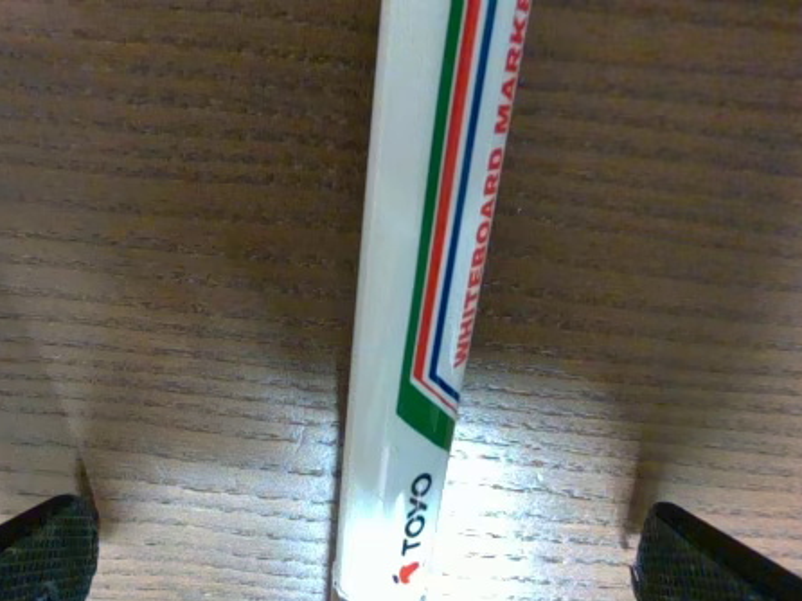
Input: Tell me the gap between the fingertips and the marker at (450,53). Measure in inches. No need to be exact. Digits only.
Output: 3
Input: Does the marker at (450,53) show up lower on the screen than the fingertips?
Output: no
